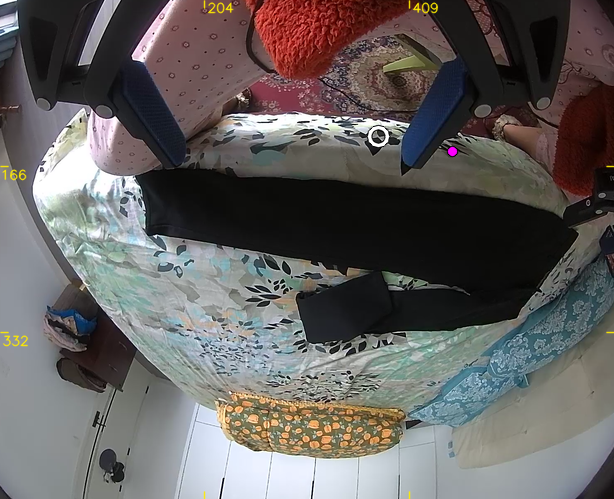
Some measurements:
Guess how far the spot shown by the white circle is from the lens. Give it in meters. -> 0.34 m
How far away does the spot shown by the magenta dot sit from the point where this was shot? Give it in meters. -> 0.33 m
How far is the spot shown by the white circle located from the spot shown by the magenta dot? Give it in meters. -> 0.12 m
